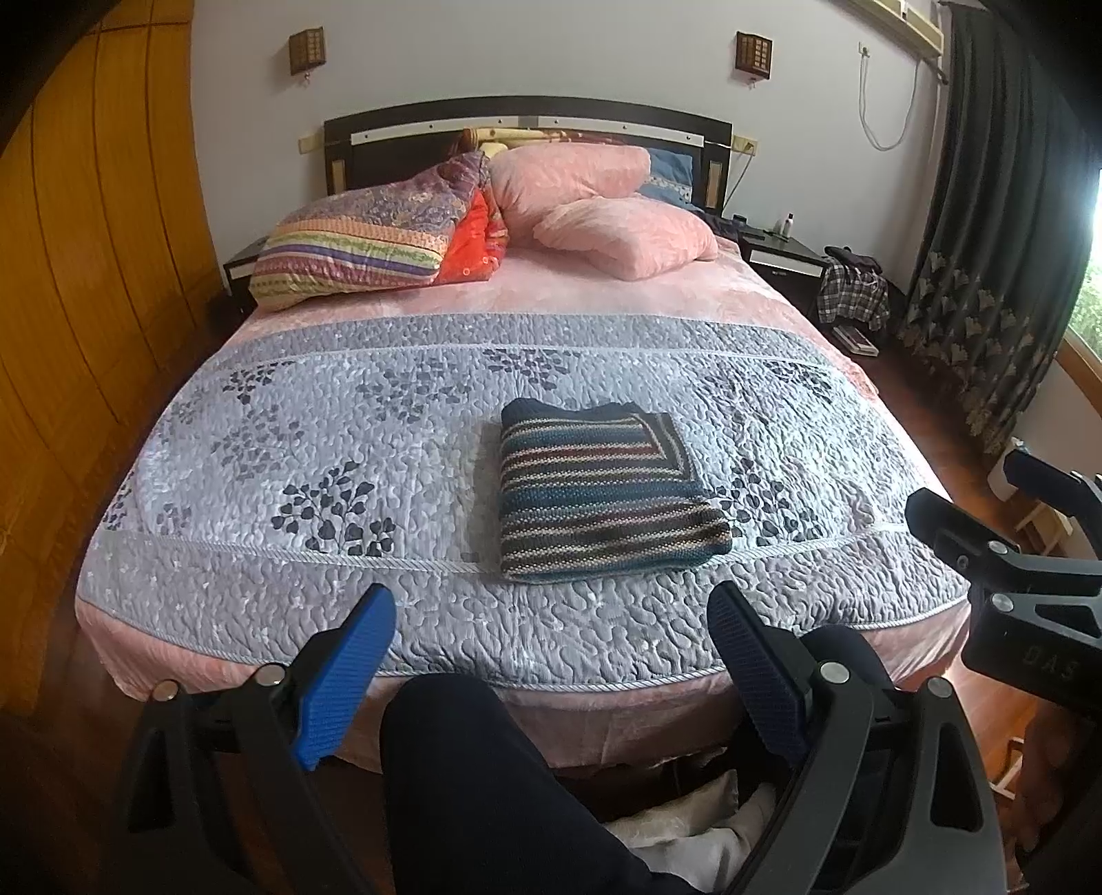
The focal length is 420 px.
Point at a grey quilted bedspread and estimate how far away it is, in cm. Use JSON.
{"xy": [275, 440], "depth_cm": 58.7}
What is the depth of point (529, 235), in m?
1.140
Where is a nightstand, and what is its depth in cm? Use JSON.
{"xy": [785, 258], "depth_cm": 160.1}
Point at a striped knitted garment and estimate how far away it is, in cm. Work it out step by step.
Position in the image: (603, 492)
Edge pixels: (499, 490), (705, 490)
Size in pixels = 705 − 499 = 206 px
Actual size ≈ 25.2 cm
Distance from the camera = focal length × actual size / size in pixels = 420 × 25.2 / 206 = 51.4 cm
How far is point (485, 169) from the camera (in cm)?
99.8
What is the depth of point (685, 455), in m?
0.544
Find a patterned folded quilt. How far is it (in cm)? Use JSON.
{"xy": [365, 241], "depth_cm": 83.1}
